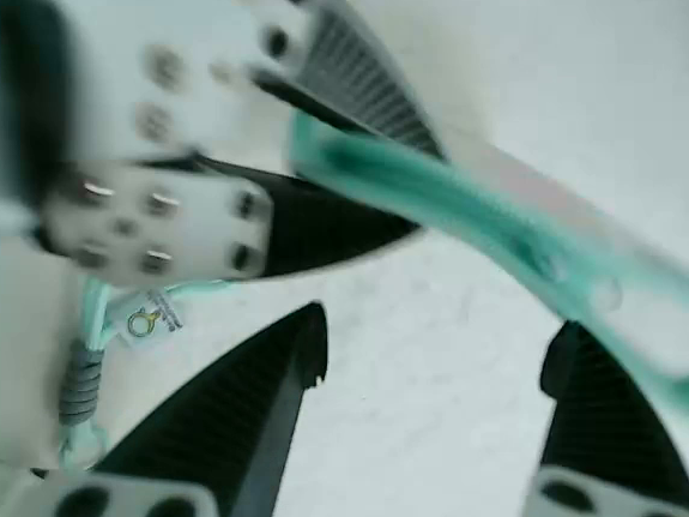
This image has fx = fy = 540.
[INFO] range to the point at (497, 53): 318mm
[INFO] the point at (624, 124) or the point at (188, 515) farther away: the point at (624, 124)
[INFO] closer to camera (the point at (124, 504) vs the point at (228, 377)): the point at (124, 504)
